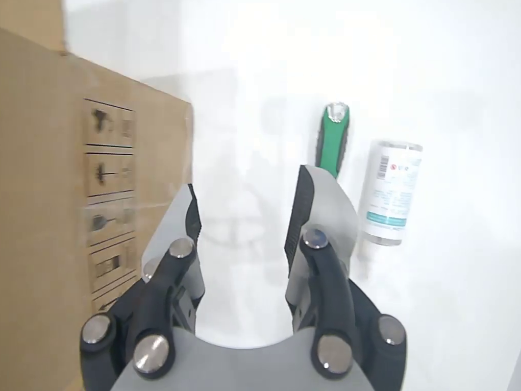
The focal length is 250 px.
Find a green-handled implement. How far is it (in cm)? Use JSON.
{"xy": [333, 145], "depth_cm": 23.8}
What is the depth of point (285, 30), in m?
0.27
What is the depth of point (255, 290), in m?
0.31
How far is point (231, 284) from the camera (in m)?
0.32
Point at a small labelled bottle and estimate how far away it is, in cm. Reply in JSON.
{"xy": [393, 192], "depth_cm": 22.0}
